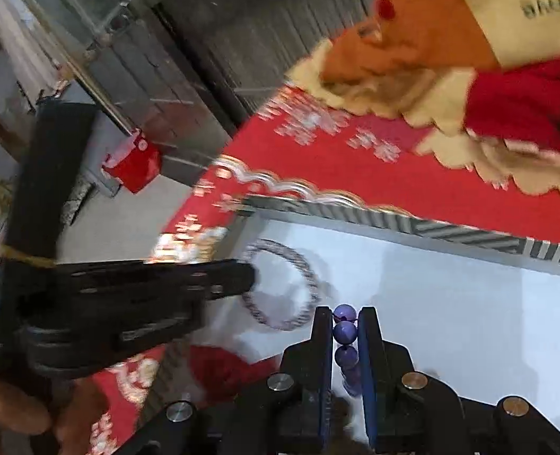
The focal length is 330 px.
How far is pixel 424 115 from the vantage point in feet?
0.885

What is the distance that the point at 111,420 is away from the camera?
274 mm

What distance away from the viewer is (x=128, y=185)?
7.698ft

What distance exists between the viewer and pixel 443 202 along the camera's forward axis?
0.228 meters

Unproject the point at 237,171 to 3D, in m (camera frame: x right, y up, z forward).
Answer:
(-0.050, 0.063, 0.368)

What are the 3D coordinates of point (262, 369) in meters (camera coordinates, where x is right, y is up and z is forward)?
(-0.014, -0.092, 0.201)

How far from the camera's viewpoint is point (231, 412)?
69 millimetres

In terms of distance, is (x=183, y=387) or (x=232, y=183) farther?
(x=232, y=183)

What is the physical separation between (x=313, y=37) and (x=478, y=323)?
2.292 ft

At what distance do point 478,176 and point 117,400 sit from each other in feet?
1.328

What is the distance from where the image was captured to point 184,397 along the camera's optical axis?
0.770ft

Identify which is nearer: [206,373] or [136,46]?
[206,373]

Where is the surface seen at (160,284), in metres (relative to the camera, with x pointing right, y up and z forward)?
(-0.054, -0.025, 0.139)

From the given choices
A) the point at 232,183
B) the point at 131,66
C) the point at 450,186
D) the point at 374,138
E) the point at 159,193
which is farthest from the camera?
the point at 159,193

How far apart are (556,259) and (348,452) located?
0.552ft

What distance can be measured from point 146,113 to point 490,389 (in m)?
2.097

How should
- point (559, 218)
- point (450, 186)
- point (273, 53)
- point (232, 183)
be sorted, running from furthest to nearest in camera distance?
point (273, 53) → point (232, 183) → point (450, 186) → point (559, 218)

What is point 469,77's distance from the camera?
0.237 metres

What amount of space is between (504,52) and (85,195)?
359.9cm

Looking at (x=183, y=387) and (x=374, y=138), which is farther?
(x=374, y=138)

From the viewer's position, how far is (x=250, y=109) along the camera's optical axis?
3.697ft

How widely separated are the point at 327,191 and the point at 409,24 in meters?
0.202

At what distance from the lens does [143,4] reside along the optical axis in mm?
807
